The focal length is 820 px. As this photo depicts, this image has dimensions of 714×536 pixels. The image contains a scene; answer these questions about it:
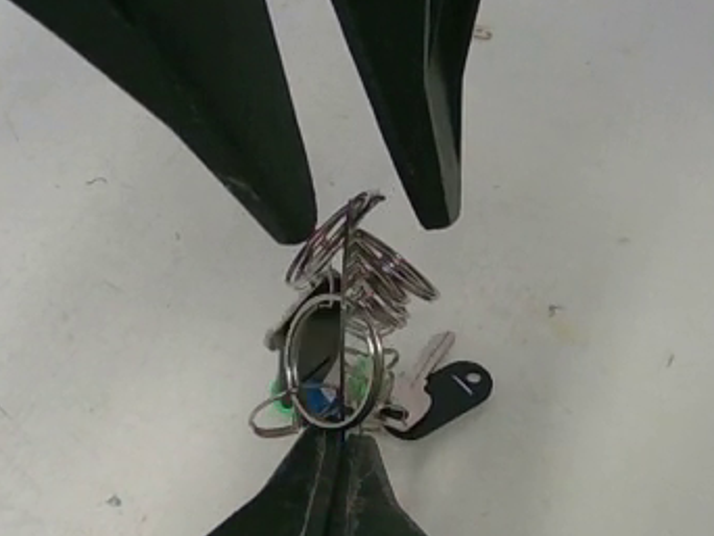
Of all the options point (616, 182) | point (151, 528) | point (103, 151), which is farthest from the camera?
point (103, 151)

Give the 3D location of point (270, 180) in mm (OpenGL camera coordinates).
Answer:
(-17, 16, -160)

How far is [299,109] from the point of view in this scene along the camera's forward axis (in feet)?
1.324

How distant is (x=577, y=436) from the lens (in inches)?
12.13

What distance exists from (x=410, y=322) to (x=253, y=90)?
0.633 ft

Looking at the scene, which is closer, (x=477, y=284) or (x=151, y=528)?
(x=151, y=528)

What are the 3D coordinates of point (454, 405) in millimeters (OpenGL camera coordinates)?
(38, -53, -314)

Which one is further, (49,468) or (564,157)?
(564,157)

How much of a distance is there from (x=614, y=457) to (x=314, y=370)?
0.192 meters

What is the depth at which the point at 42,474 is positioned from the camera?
314 millimetres

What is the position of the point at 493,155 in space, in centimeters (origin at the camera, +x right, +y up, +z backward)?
(6.3, 5.1, -38.1)

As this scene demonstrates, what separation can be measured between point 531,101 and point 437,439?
176 mm

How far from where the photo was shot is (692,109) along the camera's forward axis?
389mm

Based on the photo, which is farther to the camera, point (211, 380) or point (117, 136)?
point (117, 136)

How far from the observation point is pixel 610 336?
330 mm

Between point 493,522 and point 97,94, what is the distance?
0.280 meters

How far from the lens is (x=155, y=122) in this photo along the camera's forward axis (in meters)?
0.405

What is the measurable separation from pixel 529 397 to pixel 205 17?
218 millimetres

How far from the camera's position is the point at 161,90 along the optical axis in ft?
0.458

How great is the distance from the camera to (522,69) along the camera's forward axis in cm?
40.8

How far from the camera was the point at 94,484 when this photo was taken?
0.310 m

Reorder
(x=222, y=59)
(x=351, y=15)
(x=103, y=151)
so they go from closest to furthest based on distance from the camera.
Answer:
(x=351, y=15)
(x=222, y=59)
(x=103, y=151)

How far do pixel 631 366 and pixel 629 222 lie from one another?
0.069 meters
